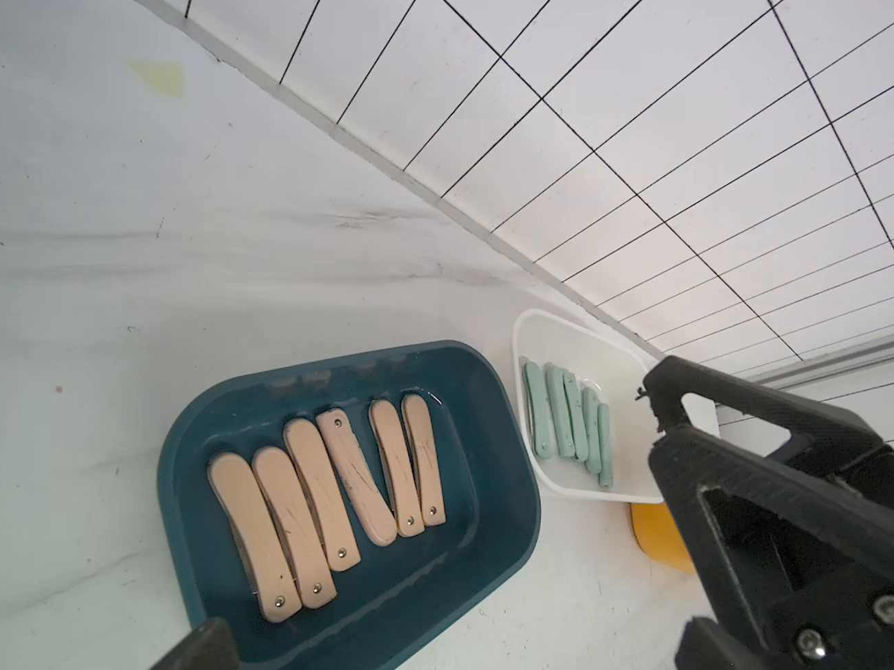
Left/right offset of the mint knives @ x=566, y=427 with respect to the end effector?
[a] left by 13.1 centimeters
[b] right by 13.1 centimeters
b
Which way should I jog the tool to line it up with the white box @ x=548, y=335, left or right?
[a] right
[b] left
a
Robot, is the blue box @ x=505, y=533 under 50 centimeters from your finger tips?
[a] No
[b] Yes
b
